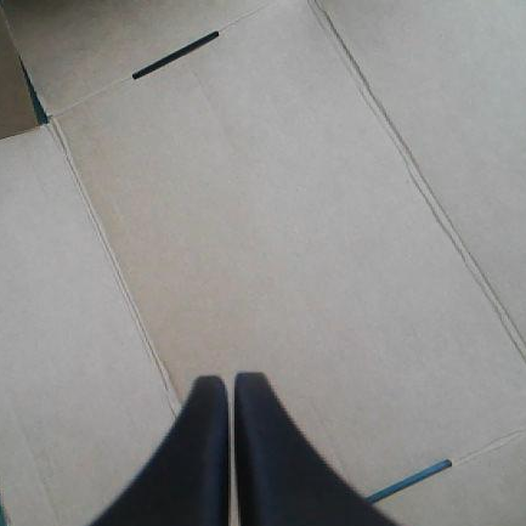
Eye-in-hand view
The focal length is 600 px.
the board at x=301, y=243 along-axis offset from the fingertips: 22.2 centimeters.
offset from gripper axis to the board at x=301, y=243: 4.5 centimeters to the right; 4.0 centimeters down.
